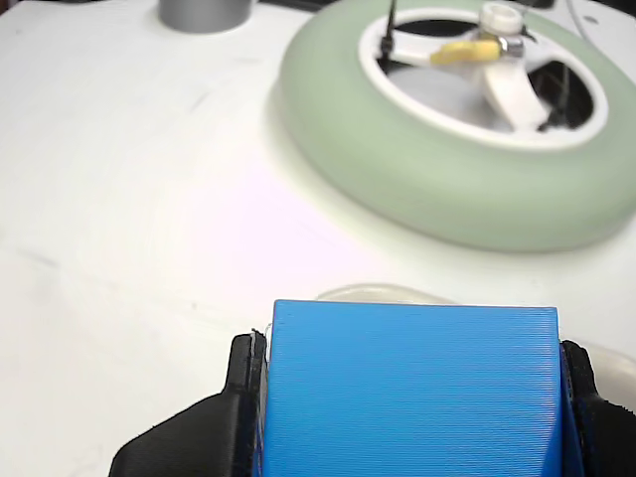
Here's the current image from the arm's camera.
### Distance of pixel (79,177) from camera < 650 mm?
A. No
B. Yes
B.

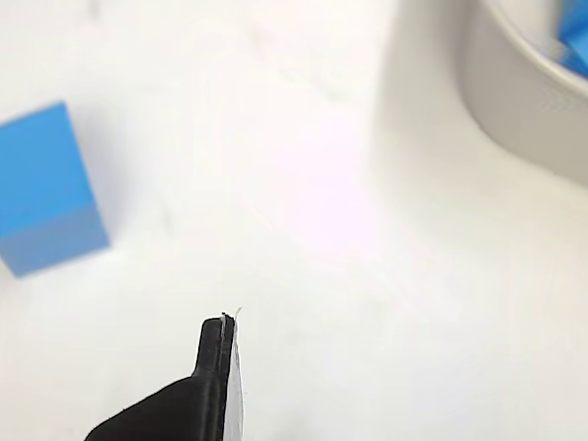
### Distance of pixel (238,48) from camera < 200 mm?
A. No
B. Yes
A.

